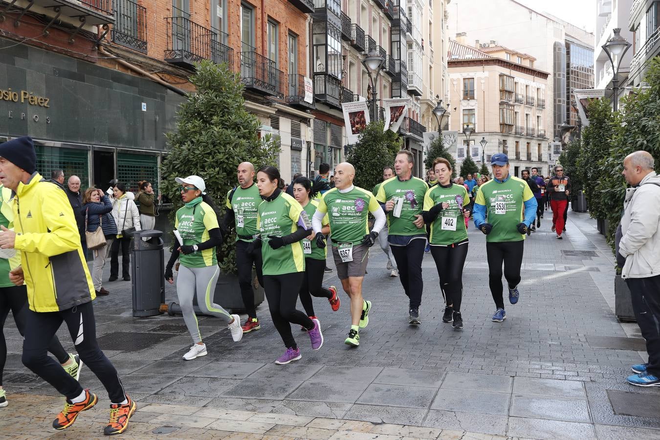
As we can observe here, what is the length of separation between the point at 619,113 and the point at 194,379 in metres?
6.11

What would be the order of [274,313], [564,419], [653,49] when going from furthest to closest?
1. [653,49]
2. [274,313]
3. [564,419]

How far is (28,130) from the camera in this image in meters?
12.8

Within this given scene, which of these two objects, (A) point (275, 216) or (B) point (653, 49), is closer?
(A) point (275, 216)

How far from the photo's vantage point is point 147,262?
857 centimetres

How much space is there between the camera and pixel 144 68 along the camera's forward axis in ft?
54.5

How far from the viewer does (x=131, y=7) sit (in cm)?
1595

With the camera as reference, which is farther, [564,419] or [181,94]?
[181,94]

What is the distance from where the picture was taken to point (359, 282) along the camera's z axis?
6797 mm

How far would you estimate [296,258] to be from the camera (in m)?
6.06

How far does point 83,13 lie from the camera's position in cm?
1342

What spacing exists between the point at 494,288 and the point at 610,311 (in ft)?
5.26

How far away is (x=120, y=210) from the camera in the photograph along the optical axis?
1198cm

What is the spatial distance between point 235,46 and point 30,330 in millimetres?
17880

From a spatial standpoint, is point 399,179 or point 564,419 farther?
point 399,179

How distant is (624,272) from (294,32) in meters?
22.5

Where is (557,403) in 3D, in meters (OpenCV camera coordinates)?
(1.64, 1.32, 4.77)

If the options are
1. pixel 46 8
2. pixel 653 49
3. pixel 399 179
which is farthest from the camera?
pixel 653 49

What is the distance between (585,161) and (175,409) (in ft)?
60.9

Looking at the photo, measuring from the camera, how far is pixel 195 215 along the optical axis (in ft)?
22.0

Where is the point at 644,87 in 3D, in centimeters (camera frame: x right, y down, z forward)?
(397, -168, 834)

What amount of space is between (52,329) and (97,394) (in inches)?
47.7

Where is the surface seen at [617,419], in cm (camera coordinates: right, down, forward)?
(194, 134, 445)
